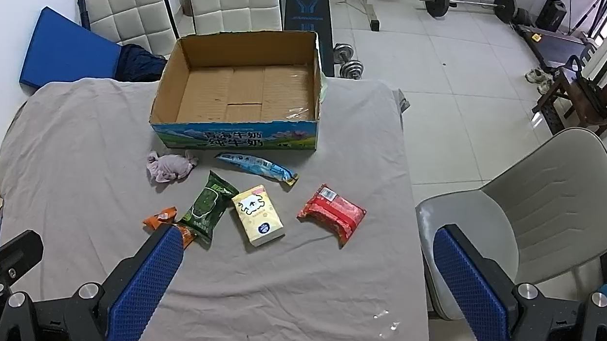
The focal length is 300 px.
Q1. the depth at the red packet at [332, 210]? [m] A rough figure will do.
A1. 0.52 m

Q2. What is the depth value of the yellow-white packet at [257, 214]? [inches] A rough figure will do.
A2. 19 in

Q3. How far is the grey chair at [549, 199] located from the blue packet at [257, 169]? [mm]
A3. 805 mm

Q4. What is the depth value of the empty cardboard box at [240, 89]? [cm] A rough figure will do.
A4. 69 cm

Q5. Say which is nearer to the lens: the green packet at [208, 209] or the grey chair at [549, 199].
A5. the green packet

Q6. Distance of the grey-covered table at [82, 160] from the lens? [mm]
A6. 572 mm

